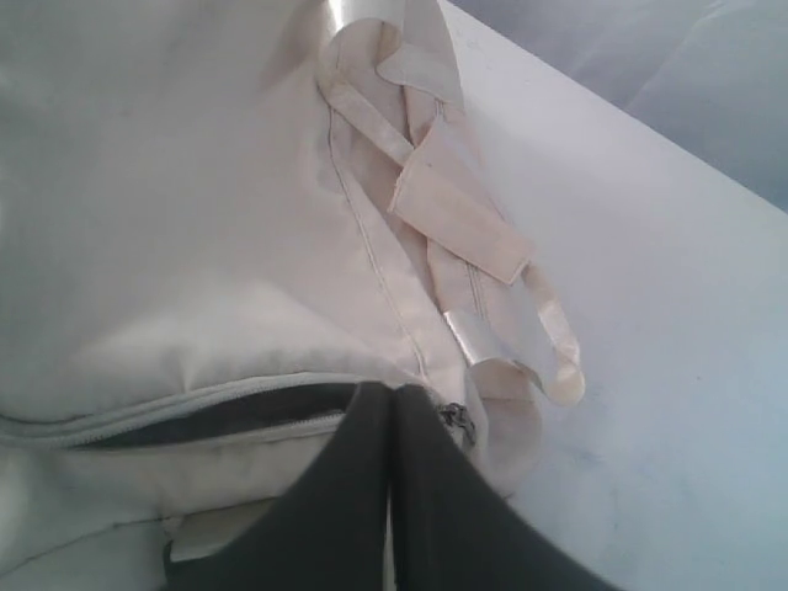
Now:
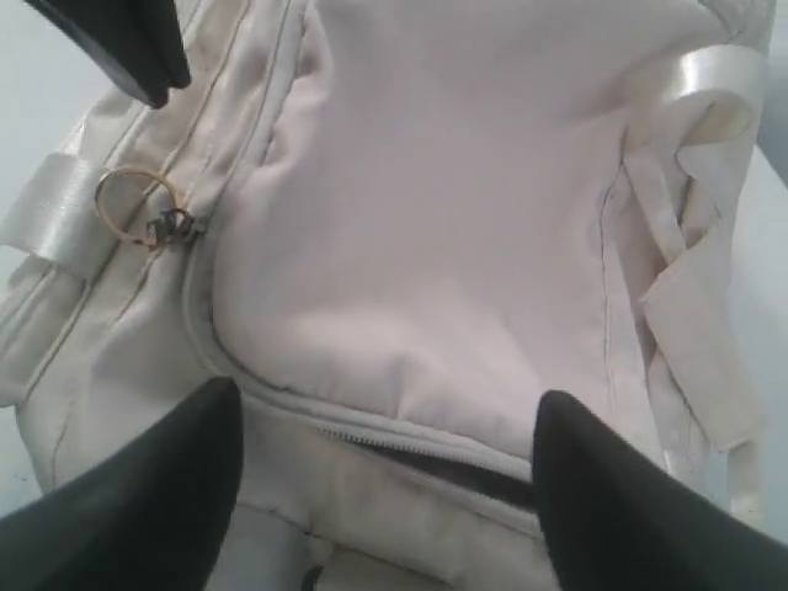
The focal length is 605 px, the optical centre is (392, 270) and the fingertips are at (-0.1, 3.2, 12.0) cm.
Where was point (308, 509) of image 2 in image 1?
[149, 505]
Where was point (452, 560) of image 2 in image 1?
[270, 481]
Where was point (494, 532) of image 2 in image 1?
[286, 447]
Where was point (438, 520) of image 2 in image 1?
[242, 462]
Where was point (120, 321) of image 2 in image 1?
out of view
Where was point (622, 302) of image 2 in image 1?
[374, 218]
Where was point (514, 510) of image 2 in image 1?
[295, 424]
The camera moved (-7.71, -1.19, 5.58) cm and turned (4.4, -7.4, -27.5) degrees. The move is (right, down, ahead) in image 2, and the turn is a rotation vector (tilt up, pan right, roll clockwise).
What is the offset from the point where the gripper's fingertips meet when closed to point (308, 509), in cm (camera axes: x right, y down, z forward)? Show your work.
In image 1: (149, 505)
Lens distortion: small
Corrected for the turn = (149, 505) rotated by (-4.4, 7.4, 27.5) degrees = (140, 426)
Disparity in x = 140 - 308 = -168 px
Pixels from centre = 140 - 392 = -252 px
Depth = (focal length · move right - pixels from centre · move ahead) / disparity = (605 · (-7.71) - (-252) · 5.58) / (-168) = (-4664.55 - (-1406.16)) / (-168) = -3258.39 / (-168) = 19.4 cm
Right of the camera = (x - centre x) · depth / focal length = (308 - 392) · 19.4 / 605 = -2.7 cm
Down from the camera = (y - centre y) · depth / focal length = (509 - 270) · 19.4 / 605 = 7.7 cm
Offset = (right, down, depth) - fingertips = (-2.7, 7.7, 19.4) - (-0.1, 3.2, 12.0) = (-2.6, 4.5, 7.4) cm
Between the fingers? no
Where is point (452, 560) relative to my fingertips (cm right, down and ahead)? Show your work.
In image 1: (270, 481)
Lens distortion: small
Corrected for the turn = (270, 481) rotated by (-4.4, 7.4, 27.5) degrees = (251, 463)
Disparity in x = 251 - 452 = -201 px
Pixels from centre = 251 - 392 = -141 px
Depth = (focal length · move right - pixels from centre · move ahead) / disparity = (605 · (-7.71) - (-141) · 5.58) / (-201) = (-4664.55 - (-786.78)) / (-201) = -3877.77 / (-201) = 19.3 cm
Right of the camera = (x - centre x) · depth / focal length = (452 - 392) · 19.3 / 605 = 1.9 cm
Down from the camera = (y - centre y) · depth / focal length = (560 - 270) · 19.3 / 605 = 9.3 cm
Offset = (right, down, depth) - fingertips = (1.9, 9.3, 19.3) - (-0.1, 3.2, 12.0) = (2.0, 6.1, 7.3) cm
Between the fingers? no
